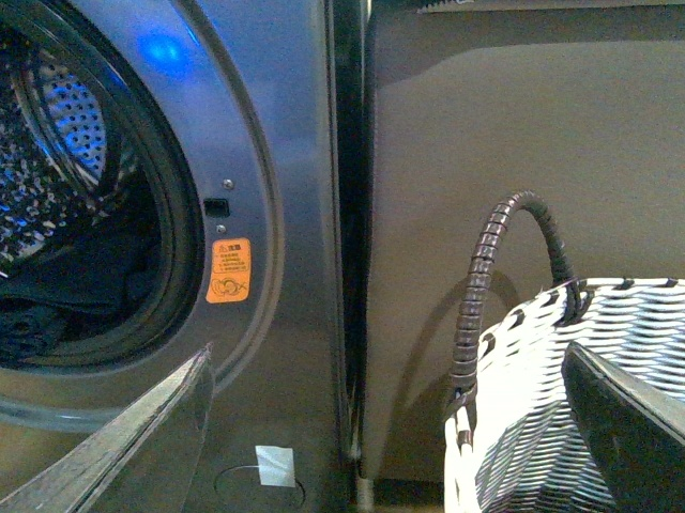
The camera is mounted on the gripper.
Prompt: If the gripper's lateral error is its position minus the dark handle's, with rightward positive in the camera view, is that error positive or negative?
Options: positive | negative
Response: negative

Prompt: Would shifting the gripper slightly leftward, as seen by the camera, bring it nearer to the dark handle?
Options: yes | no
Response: no

